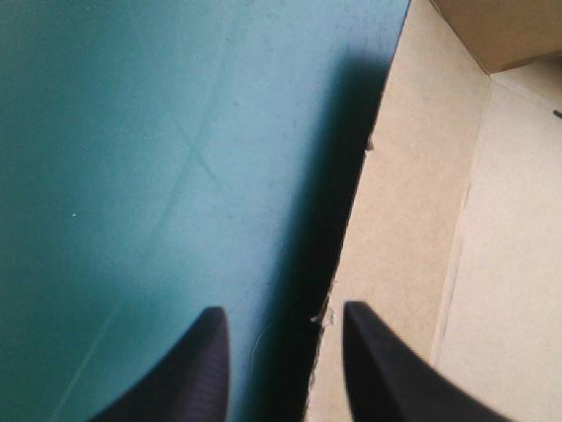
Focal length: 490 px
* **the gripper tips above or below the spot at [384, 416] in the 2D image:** above
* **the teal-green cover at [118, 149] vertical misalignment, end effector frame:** 19 mm up
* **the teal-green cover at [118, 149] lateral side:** left
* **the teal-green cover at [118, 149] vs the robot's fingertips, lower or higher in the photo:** higher
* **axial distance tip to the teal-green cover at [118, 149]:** 123 mm
